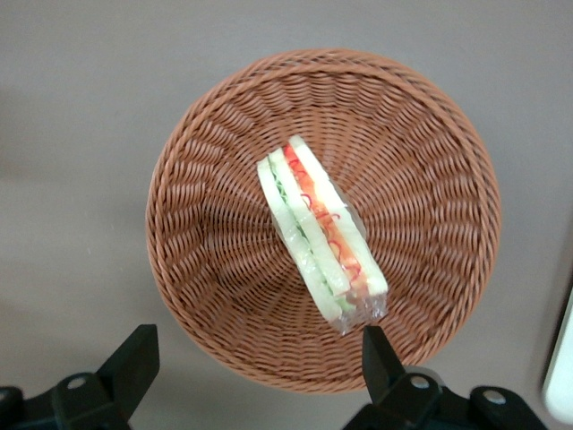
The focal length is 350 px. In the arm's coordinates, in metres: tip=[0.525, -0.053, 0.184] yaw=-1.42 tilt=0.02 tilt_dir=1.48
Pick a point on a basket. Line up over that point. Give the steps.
Basket: pixel (207, 225)
Where the gripper would land: (278, 246)
Offset right in the image ≈ -0.069 m
Offset up in the image ≈ 0.020 m
Image right, in the arm's axes = (cos(yaw), sin(yaw)) = (cos(-1.42), sin(-1.42)) = (0.150, -0.989)
Image up, in the arm's axes = (-sin(yaw), cos(yaw)) = (0.989, 0.150)
Move = offset right × image right + offset up × image up = -0.069 × (0.150, -0.989) + 0.020 × (0.989, 0.150) = (0.009, 0.071) m
New position = tip + move = (0.525, -0.053) + (0.009, 0.071) = (0.534, 0.018) m
Distance to move = √(0.009² + 0.071²) = 0.072 m
Already lined up (within 0.02 m)? 0.072 ≥ 0.02, so no
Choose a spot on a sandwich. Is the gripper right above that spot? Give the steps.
Sandwich: pixel (322, 233)
Where the gripper would land: (278, 246)
Offset right in the image ≈ 0.035 m
Offset up in the image ≈ 0.029 m
Image right, in the arm's axes = (cos(yaw), sin(yaw)) = (cos(-1.42), sin(-1.42)) = (0.150, -0.989)
Image up, in the arm's axes = (-sin(yaw), cos(yaw)) = (0.989, 0.150)
Move = offset right × image right + offset up × image up = 0.035 × (0.150, -0.989) + 0.029 × (0.989, 0.150) = (0.034, -0.030) m
New position = tip + move = (0.525, -0.053) + (0.034, -0.030) = (0.559, -0.083) m
Distance to move = √(0.034² + (-0.030)²) = 0.045 m
Lined up (within 0.02 m)? 0.045 ≥ 0.02, so no
